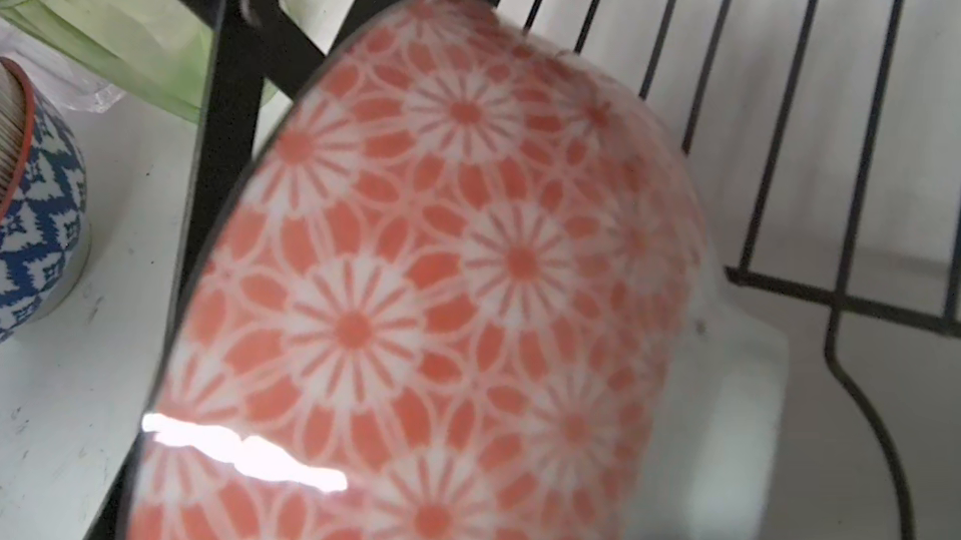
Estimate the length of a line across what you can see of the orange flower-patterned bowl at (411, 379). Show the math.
Physical size ≈ 6.8 cm
Edge pixels: (174, 336), (765, 504)
Apparent size = √((765 − 174)² + (504 − 336)²) = 614 px
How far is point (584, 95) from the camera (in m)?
0.086
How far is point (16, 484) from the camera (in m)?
0.242
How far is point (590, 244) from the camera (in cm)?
7.3
